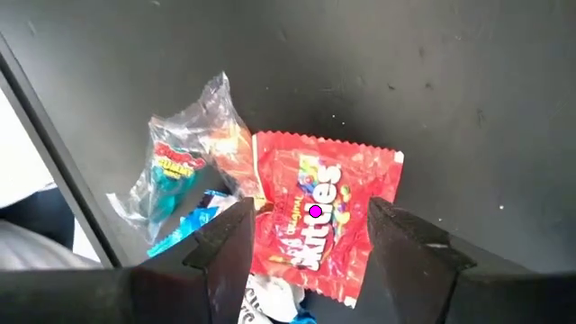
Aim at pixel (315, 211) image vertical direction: Down.
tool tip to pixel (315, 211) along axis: 2.0cm.
